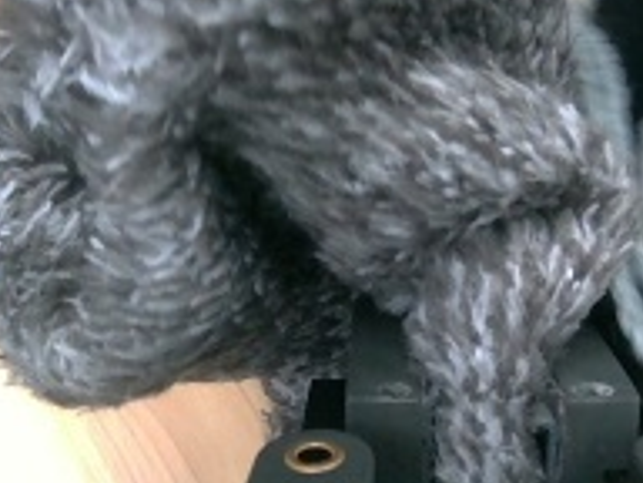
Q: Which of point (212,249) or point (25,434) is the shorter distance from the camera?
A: Point (212,249)
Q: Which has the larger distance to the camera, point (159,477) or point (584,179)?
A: Point (159,477)
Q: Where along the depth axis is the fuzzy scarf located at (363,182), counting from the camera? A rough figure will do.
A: 82 mm
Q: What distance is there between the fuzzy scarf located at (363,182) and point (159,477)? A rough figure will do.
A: 114 mm
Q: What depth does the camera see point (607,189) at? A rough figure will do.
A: 80 mm
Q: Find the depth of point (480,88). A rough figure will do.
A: 80 mm
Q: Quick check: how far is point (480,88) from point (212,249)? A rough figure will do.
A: 37 mm
